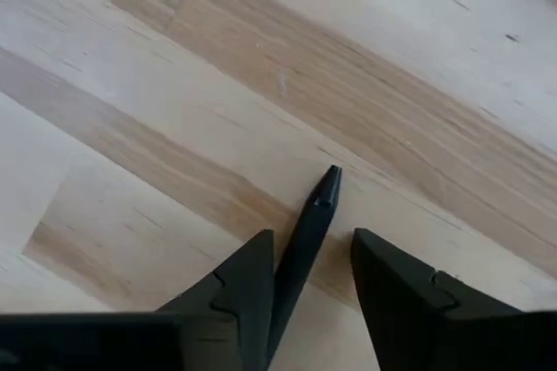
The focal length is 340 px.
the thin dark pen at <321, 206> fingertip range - 0.8 in
